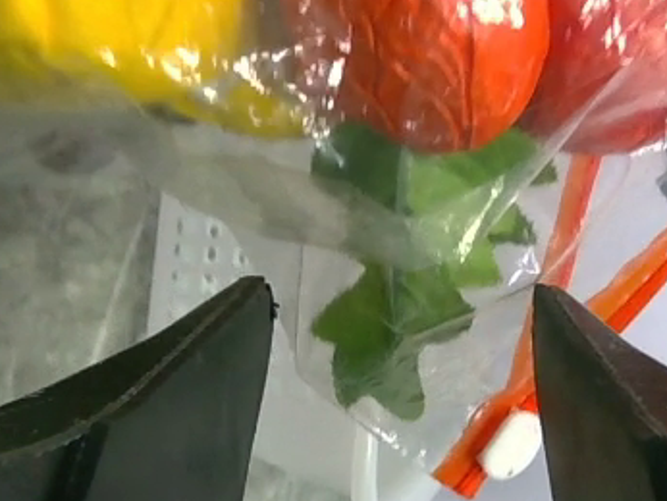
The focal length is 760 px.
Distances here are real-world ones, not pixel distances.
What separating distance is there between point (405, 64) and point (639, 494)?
0.213 feet

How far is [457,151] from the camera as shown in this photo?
0.387 ft

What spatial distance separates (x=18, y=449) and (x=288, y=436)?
0.638 ft

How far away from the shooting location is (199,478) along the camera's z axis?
110 millimetres

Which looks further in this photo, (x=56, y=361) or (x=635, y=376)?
(x=56, y=361)

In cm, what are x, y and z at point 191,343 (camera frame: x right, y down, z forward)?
(-1.9, 1.3, 11.0)

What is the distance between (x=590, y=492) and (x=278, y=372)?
0.564ft

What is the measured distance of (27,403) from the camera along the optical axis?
9.2 cm

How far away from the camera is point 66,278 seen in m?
0.264

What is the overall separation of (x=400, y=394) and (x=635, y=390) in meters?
0.066

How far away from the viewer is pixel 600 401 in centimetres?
9.0

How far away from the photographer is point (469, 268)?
13.6cm

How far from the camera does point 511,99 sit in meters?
0.114

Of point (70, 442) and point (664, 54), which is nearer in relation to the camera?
point (70, 442)

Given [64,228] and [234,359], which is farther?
[64,228]

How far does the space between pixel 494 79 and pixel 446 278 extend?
40 mm

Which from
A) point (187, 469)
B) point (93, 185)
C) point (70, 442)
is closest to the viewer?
point (70, 442)

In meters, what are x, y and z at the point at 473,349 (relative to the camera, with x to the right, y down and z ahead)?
(0.027, 0.019, 0.146)

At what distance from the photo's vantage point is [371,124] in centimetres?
11.5

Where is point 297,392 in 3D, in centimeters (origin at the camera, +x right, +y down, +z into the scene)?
(-1.1, 4.6, 25.3)

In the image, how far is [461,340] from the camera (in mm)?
145

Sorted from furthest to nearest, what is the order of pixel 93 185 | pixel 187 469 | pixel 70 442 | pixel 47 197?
pixel 93 185
pixel 47 197
pixel 187 469
pixel 70 442

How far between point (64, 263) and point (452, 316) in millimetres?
165
